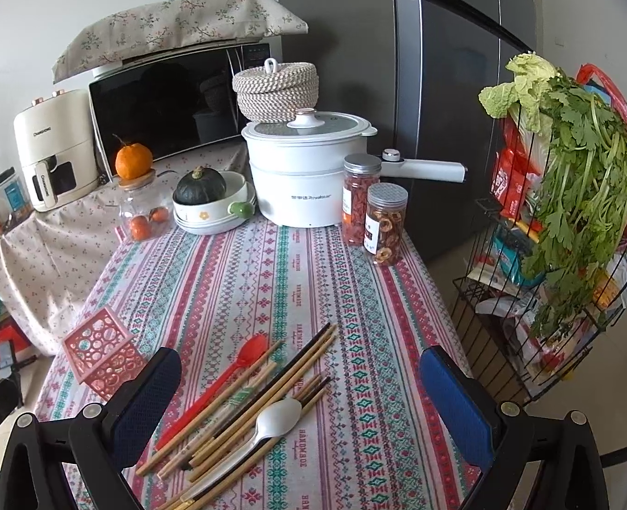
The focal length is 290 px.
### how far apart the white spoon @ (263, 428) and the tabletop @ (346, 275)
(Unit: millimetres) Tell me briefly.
Straight-line distance, the white spoon @ (263, 428) to the tabletop @ (346, 275): 255 millimetres.

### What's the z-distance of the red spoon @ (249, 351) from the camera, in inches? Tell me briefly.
The camera is separated from the red spoon @ (249, 351) by 12.6 inches.

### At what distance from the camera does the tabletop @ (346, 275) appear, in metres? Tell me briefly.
The tabletop @ (346, 275) appears at a camera distance of 0.427 metres.

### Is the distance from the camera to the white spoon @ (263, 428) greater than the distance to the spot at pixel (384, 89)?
no

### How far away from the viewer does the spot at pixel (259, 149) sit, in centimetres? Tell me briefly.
The depth of the spot at pixel (259, 149) is 44.2 centimetres.

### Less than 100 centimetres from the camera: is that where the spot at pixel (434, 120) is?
yes

